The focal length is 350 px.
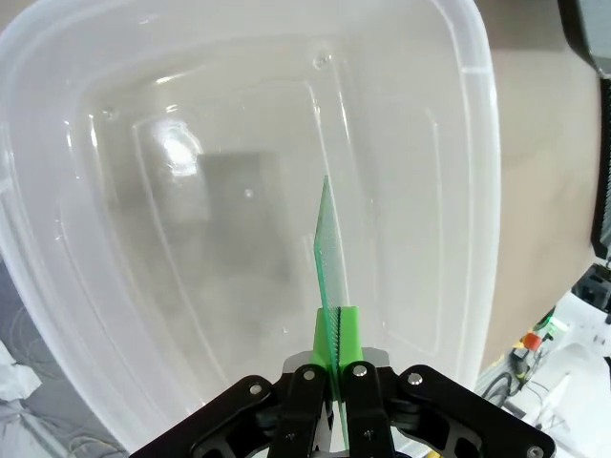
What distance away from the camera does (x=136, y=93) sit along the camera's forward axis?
0.549 ft

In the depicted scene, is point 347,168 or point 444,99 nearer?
point 444,99

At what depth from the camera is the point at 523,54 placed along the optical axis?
0.974 ft

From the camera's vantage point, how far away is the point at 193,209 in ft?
0.668

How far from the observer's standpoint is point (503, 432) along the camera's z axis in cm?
7.2

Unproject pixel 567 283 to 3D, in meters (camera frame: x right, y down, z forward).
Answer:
(0.514, 0.098, 0.538)

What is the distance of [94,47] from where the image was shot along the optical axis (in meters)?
0.147

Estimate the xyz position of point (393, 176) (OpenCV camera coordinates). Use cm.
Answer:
(6.1, -4.0, 23.2)

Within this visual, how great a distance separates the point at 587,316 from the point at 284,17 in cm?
100.5

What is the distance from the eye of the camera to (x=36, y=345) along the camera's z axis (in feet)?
0.579

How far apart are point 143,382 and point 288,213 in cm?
16.4

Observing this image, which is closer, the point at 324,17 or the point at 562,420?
the point at 324,17

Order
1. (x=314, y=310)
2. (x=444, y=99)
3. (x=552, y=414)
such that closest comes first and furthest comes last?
(x=444, y=99), (x=314, y=310), (x=552, y=414)

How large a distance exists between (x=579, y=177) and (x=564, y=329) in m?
0.550

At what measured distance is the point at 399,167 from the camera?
0.222 meters

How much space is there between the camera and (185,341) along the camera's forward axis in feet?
0.743

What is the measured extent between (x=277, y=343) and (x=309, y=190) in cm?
12.2
